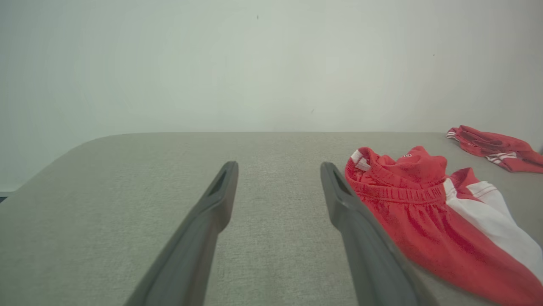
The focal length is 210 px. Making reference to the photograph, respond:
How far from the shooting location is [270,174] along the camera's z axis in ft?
1.034

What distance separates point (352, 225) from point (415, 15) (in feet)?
2.564

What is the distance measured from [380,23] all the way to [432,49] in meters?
0.209

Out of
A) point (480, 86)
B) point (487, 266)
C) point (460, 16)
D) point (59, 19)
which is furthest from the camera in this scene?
point (480, 86)

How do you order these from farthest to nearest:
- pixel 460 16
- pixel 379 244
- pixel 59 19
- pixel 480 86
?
pixel 480 86
pixel 460 16
pixel 59 19
pixel 379 244

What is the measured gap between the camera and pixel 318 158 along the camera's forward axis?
1.206 feet

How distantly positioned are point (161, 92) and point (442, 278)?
69.1 cm

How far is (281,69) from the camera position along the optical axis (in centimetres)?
59.5

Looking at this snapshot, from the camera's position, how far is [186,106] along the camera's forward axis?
1.975 feet

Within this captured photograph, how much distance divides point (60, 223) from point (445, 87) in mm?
1033

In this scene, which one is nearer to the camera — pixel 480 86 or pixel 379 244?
pixel 379 244

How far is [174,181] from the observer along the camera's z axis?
0.965 ft

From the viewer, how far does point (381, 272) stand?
62 mm

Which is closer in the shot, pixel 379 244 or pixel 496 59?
pixel 379 244

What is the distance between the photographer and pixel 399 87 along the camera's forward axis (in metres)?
0.673

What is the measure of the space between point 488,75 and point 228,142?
0.957 metres

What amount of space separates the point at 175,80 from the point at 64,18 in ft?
0.948

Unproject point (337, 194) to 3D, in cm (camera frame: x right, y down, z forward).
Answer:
(2.8, 1.4, 8.8)

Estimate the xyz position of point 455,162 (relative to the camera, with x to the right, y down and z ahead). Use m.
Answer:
(0.367, 0.001, 0.397)

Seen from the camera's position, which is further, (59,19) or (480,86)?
(480,86)

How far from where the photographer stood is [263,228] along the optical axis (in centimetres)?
23.4

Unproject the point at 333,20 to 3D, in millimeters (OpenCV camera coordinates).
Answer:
(171, -392, 555)

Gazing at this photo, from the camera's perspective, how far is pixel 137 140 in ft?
1.405
